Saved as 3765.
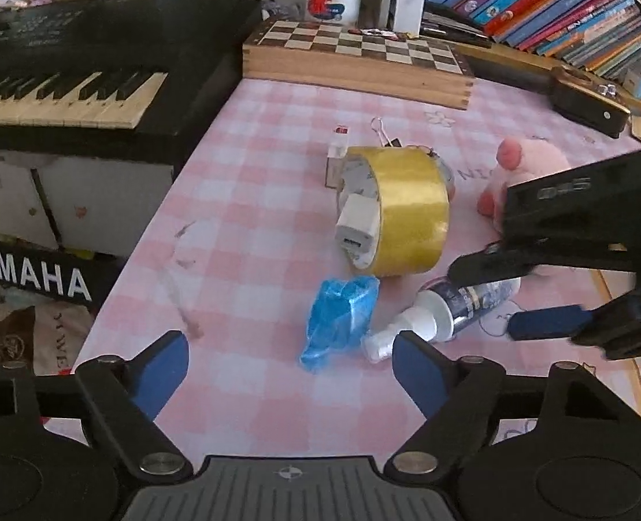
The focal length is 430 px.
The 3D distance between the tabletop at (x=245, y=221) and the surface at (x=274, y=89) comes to twenty-four centimetres.
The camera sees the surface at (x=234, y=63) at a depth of forty-nine centimetres.
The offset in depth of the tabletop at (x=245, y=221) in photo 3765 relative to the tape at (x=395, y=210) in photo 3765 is nine centimetres.
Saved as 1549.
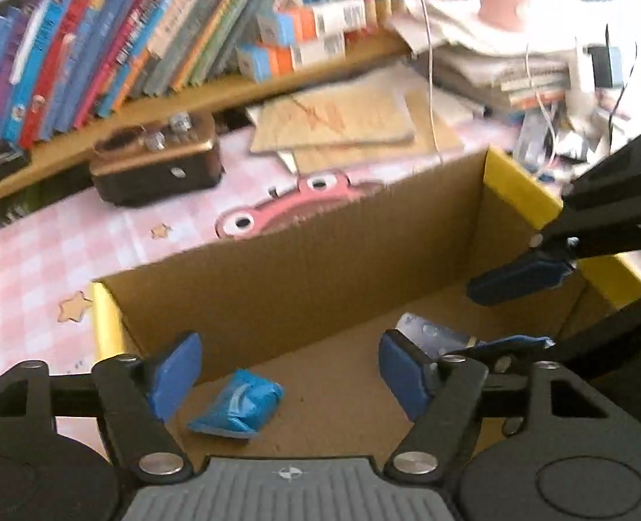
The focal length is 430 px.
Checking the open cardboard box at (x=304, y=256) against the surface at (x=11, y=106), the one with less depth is the open cardboard box at (x=304, y=256).
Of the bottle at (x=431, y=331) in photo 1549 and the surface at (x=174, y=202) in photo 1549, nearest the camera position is the bottle at (x=431, y=331) in photo 1549.
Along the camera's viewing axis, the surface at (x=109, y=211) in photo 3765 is ninety-nine centimetres out.
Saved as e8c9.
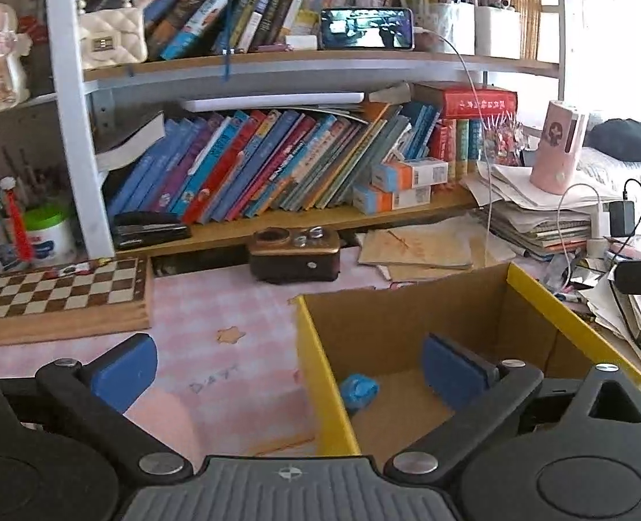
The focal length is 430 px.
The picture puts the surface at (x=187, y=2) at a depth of fifty-six centimetres.
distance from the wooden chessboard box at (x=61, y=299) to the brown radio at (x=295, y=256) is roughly thirty-four centimetres
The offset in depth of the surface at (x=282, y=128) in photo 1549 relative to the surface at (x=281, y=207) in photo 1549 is nine centimetres.
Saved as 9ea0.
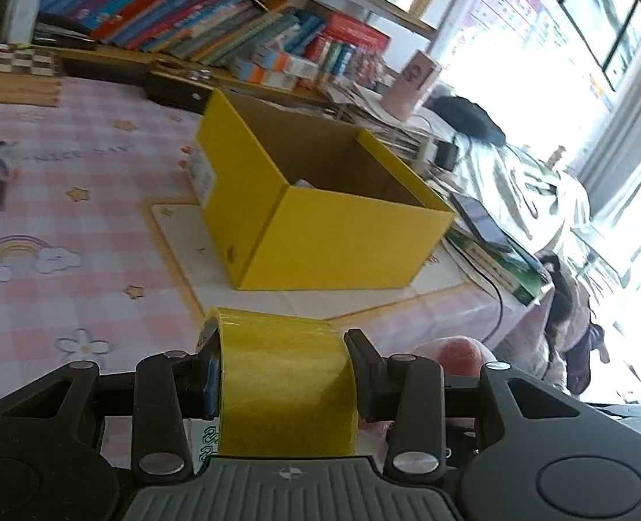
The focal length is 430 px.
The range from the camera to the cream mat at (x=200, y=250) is forty-two centimetres.
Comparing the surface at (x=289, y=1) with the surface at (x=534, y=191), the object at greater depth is the surface at (x=534, y=191).
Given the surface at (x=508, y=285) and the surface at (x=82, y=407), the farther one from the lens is the surface at (x=508, y=285).
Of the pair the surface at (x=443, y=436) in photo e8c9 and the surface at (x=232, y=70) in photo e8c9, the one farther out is the surface at (x=232, y=70) in photo e8c9.
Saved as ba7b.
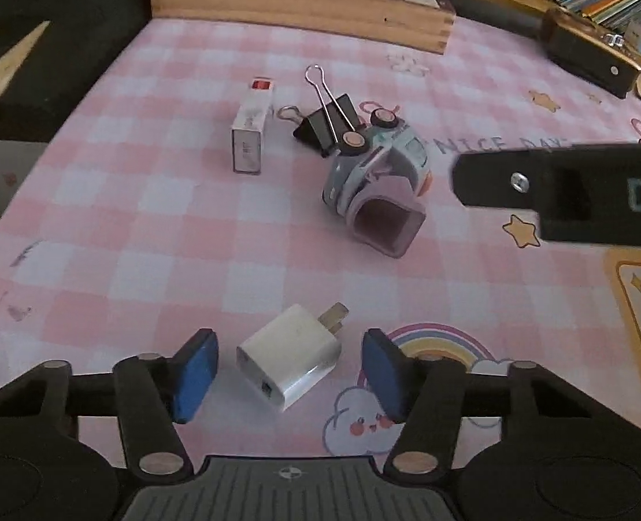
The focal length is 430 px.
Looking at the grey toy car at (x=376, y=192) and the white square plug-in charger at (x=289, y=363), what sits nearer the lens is the white square plug-in charger.
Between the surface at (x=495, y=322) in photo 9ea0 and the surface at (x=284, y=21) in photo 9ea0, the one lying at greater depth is the surface at (x=284, y=21) in photo 9ea0.
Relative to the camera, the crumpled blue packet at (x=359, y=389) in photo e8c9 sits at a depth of forty-one centimetres.
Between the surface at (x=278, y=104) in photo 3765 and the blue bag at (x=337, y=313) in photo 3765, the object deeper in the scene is the surface at (x=278, y=104) in photo 3765.
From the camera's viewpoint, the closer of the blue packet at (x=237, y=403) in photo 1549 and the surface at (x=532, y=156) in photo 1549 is the blue packet at (x=237, y=403) in photo 1549.
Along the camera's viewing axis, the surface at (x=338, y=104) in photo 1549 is fifty-two centimetres out.
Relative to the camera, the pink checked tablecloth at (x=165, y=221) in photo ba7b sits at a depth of twenty-one centimetres.
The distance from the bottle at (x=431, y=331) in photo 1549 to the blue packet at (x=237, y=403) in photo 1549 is twelve centimetres.
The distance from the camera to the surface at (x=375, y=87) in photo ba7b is thirty-one centimetres.
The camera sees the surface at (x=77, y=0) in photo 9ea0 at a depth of fifty-eight centimetres.
